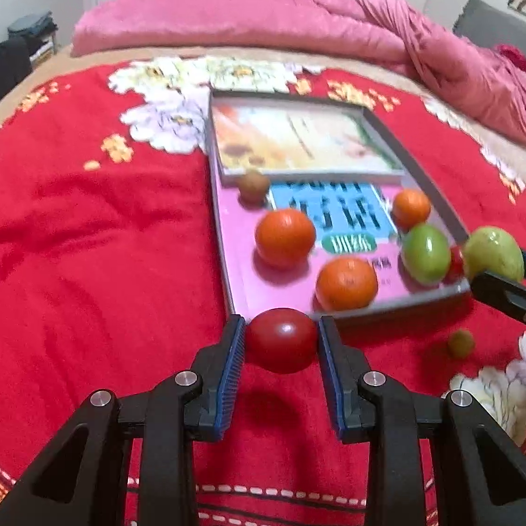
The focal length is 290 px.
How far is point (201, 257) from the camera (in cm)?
20.3
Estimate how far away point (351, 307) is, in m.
0.170
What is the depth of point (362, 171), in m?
0.284
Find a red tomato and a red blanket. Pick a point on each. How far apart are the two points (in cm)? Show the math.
Red tomato: pixel (281, 339), depth ≈ 10.6 cm
Red blanket: pixel (55, 256), depth ≈ 18.1 cm
Difference across the image ≈ 18.6 cm
Depth difference = 18.1 − 10.6 = 7.5 cm
Distance = √(difference across the image² + depth difference²) = √(18.6² + 7.5²) = 20.1 cm
